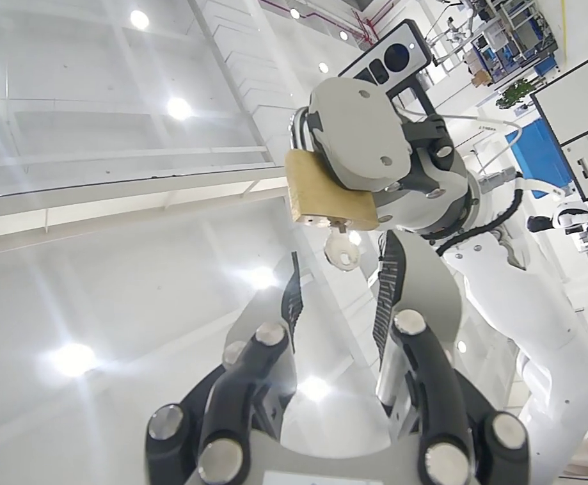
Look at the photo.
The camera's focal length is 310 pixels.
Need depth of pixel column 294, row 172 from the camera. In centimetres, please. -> 15.8
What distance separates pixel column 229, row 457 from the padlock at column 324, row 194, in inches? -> 4.8
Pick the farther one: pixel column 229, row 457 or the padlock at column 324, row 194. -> padlock at column 324, row 194
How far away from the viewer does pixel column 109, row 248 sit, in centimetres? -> 270.9
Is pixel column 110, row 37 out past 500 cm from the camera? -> no
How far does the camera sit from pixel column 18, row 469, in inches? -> 71.3
